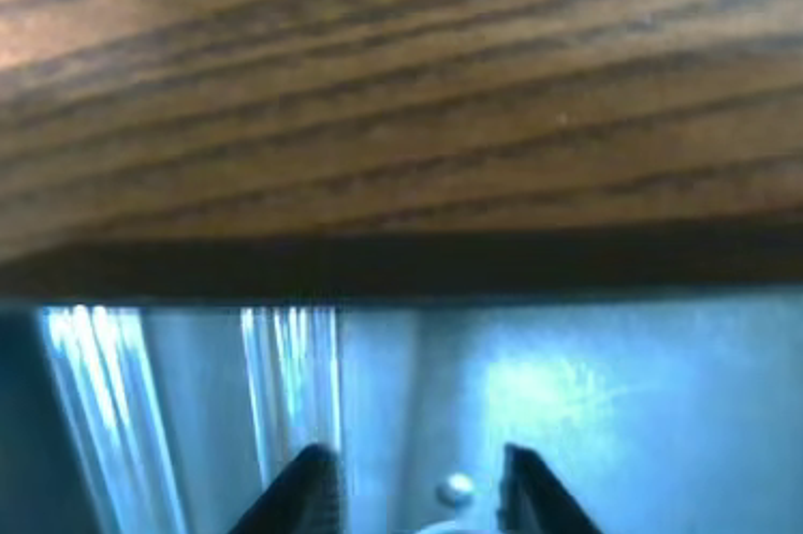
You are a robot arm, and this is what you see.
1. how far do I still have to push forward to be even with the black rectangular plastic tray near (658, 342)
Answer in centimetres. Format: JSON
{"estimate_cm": 4.0}
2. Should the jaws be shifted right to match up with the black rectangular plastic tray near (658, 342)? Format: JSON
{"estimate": true}
